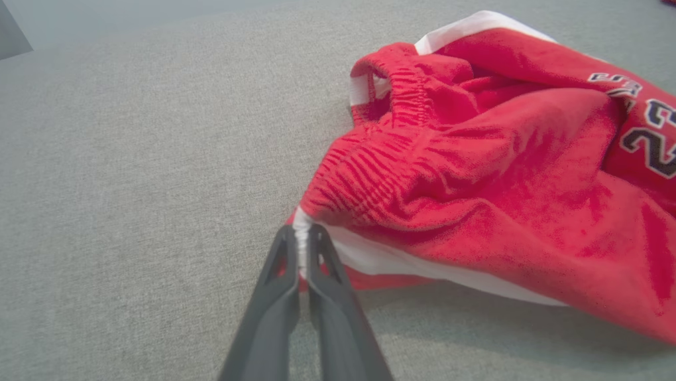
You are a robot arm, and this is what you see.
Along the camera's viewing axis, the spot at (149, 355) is 13.5 centimetres out.
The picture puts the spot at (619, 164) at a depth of 17.6 centimetres.
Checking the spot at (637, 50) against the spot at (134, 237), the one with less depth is the spot at (134, 237).
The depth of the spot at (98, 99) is 24.1 centimetres.
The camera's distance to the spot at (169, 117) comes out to 22.4 centimetres.
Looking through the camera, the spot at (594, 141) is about 16.6 centimetres away.
